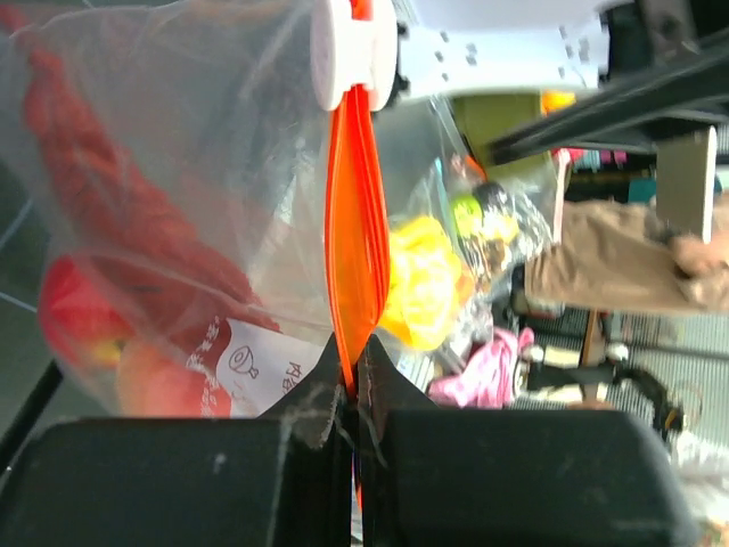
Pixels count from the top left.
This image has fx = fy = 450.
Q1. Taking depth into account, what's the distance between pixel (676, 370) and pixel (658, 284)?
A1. 6 ft

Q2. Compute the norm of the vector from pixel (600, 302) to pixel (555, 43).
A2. 3 ft

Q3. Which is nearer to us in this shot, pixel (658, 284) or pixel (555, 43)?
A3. Pixel (555, 43)

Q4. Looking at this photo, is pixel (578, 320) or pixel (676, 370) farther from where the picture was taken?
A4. Pixel (578, 320)

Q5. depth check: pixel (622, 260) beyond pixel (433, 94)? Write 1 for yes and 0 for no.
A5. 1

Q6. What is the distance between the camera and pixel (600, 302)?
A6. 4 ft

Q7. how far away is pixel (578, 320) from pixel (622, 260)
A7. 8 ft

